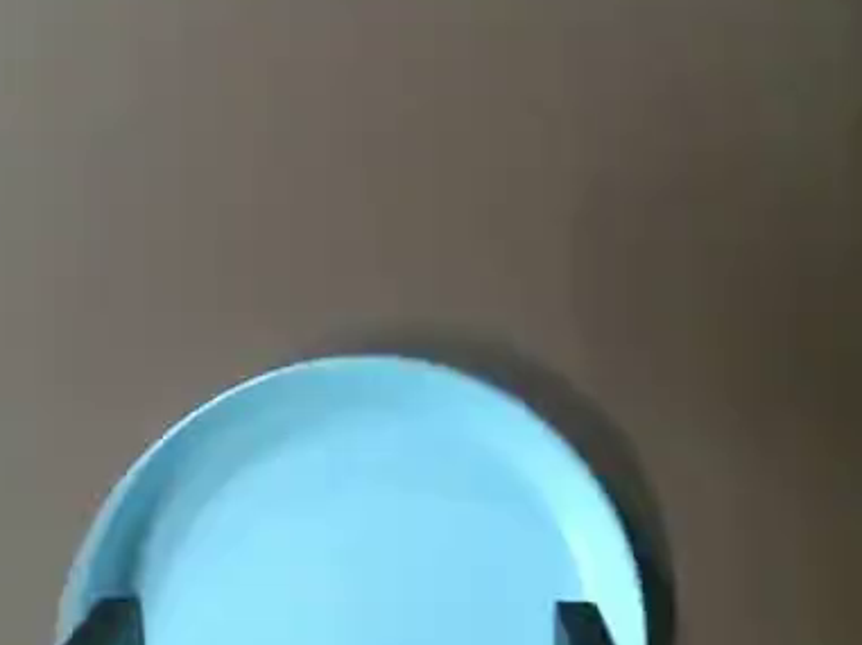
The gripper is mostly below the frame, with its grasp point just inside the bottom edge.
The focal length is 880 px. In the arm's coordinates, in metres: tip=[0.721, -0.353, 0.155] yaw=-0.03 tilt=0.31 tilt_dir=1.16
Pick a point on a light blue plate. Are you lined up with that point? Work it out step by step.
Light blue plate: pixel (376, 585)
Spot straight below the gripper: (328, 550)
Offset right in the picture ≈ 0.016 m
Offset up in the picture ≈ -0.012 m
Picture right, in the arm's axes = (cos(yaw), sin(yaw)) = (cos(-0.03), sin(-0.03)) = (1.000, -0.030)
Picture up, in the arm's axes = (-sin(yaw), cos(yaw)) = (0.030, 1.000)
Move = offset right · picture right + offset up · picture up = 0.016 · (1.000, -0.030) + (-0.012) · (0.030, 1.000) = (0.016, -0.012) m
Goal = tip + move = (0.721, -0.353) + (0.016, -0.012) = (0.737, -0.365) m
Length of the move = √(0.016² + (-0.012)²) = 0.02000 m
Lined up (within 0.02 m)? 0.02000 ≥ 0.02, so no
